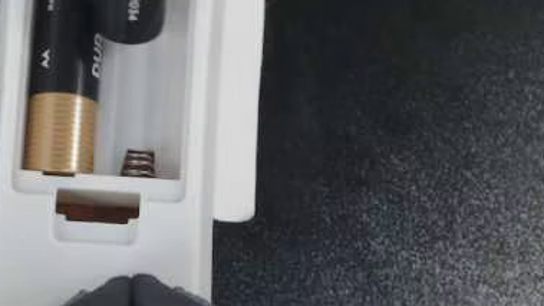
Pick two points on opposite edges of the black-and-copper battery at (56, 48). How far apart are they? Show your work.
True size ≈ 1.4 cm
Opposite edges: (31, 47), (102, 52)
Size in pixels = sqrt((102 - 31)^2 + (52 - 47)^2) = 71 px
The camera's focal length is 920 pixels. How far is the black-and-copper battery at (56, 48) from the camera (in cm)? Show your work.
Distance = focal length * true size / size in pixels = 920 * 1.4 / 71 = 18.1 cm
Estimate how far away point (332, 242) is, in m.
0.194
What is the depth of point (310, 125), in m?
0.197
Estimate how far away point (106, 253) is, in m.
0.167
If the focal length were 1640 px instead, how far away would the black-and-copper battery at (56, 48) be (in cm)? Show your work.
Distance = focal length * true size / size in pixels = 1640 * 1.4 / 71 = 32.3 cm
